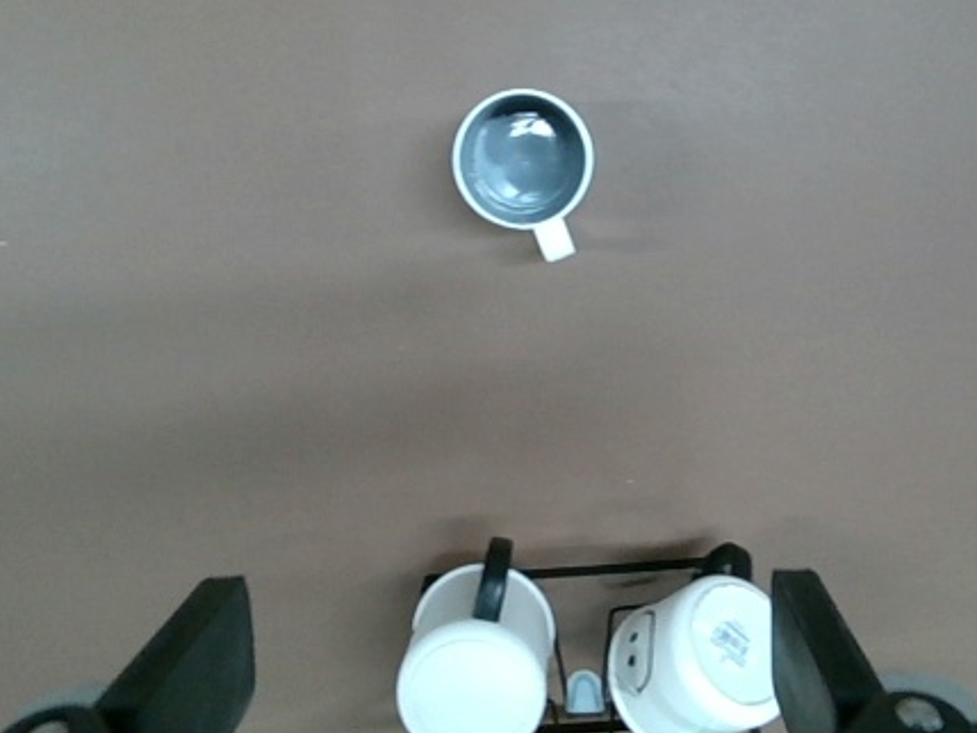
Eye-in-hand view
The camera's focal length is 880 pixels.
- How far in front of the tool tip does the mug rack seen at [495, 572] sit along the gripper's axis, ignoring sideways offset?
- 14.2 inches
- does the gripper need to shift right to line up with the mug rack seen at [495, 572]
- No
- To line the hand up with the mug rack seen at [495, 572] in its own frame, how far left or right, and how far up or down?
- 1.3 inches to the left, then 6.7 inches down
